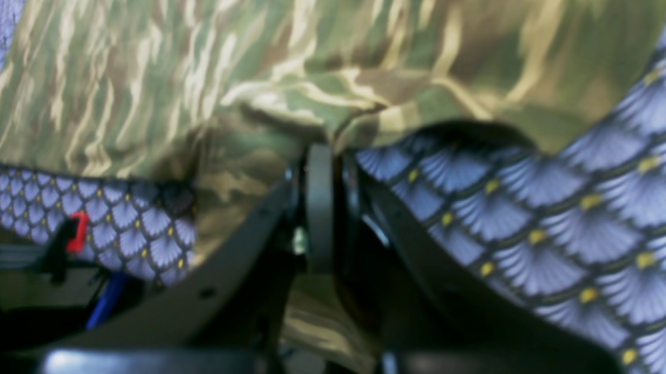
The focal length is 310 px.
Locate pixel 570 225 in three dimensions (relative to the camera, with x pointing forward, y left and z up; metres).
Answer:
(0.138, -0.108, -0.018)

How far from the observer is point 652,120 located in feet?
0.432

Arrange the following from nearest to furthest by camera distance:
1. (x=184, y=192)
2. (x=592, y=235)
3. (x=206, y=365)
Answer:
(x=206, y=365) → (x=592, y=235) → (x=184, y=192)

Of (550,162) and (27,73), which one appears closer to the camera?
(550,162)

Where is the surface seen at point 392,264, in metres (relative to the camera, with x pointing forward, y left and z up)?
(0.073, -0.014, -0.019)

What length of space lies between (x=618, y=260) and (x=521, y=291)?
1.61 inches

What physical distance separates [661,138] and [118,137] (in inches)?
14.20

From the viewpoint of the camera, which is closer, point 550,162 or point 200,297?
point 200,297

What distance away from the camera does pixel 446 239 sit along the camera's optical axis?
156 mm

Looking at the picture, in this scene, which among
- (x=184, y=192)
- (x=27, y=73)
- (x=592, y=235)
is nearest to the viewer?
(x=592, y=235)

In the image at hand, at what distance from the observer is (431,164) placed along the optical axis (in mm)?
164

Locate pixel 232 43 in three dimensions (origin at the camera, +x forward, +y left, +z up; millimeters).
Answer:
(234, 77, 110)

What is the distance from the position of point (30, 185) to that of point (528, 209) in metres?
0.473

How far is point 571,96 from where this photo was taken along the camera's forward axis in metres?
0.133

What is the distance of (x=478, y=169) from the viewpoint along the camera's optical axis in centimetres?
15.5

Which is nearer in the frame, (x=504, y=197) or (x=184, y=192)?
(x=504, y=197)

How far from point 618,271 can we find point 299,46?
0.206 m

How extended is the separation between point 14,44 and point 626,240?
64.4 cm

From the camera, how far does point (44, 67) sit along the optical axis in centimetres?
35.2

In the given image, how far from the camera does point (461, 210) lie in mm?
155

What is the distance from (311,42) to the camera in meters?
0.195

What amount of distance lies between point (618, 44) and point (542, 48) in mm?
29

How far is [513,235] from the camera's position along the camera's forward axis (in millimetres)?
145
